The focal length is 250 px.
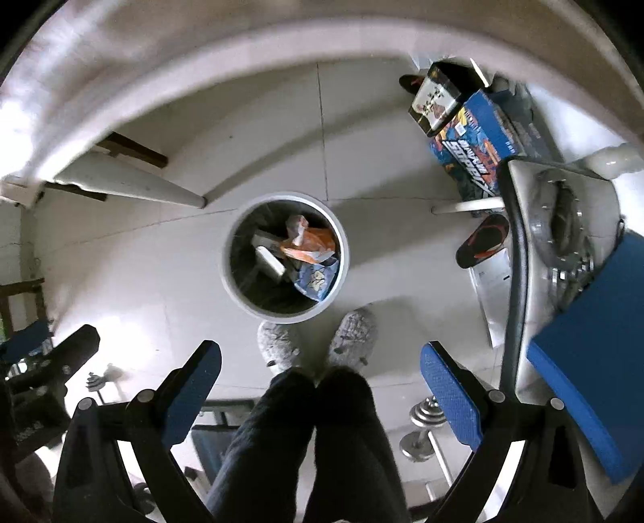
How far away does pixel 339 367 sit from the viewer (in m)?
0.604

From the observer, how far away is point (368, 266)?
0.682m

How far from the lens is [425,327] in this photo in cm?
68.6

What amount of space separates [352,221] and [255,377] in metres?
0.547

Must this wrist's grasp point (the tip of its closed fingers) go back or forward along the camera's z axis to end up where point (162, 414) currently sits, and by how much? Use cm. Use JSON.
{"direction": "back", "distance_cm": 7.0}

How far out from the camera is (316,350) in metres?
0.683

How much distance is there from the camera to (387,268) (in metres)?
0.682

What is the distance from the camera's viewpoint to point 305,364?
62.8 centimetres

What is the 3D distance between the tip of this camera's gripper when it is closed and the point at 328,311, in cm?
55.9

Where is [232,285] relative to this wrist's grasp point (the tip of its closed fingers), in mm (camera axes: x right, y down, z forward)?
(-170, -9, 306)

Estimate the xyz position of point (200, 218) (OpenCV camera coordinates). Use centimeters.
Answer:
(-37.9, -15.9, 68.8)

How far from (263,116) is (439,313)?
2.686 ft

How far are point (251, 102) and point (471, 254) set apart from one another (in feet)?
2.804

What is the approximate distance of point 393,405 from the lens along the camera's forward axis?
69.5cm

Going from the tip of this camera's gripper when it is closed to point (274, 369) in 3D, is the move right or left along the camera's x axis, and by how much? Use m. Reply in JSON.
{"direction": "left", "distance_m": 0.131}

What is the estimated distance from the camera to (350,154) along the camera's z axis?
67.2cm

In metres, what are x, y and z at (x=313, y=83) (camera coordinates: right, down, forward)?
(-0.036, -0.629, 0.666)

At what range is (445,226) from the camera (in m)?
0.677

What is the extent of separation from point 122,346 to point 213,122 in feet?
2.945

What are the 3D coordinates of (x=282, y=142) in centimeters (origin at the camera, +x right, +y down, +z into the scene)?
(-12.5, -38.4, 67.4)

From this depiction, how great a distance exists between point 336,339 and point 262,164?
1.767 feet

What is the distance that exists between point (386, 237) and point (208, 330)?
0.598m
